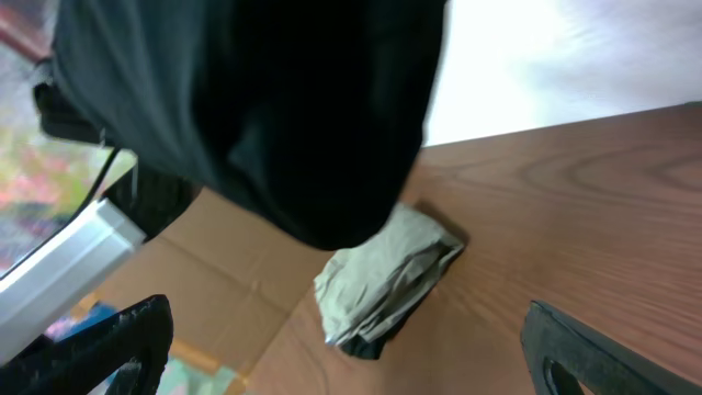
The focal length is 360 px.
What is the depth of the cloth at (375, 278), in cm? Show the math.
True size: about 26.9 cm
Endpoints: (323, 331), (433, 221)
Size in the image = sqrt((433 - 323)^2 + (331 - 221)^2) = 156 px
Distance from the camera = focal length * true size / size in the image = 360 * 26.9 / 156 = 62.1 cm
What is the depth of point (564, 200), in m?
0.481
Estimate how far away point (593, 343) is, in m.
0.070
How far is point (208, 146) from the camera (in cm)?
10.1
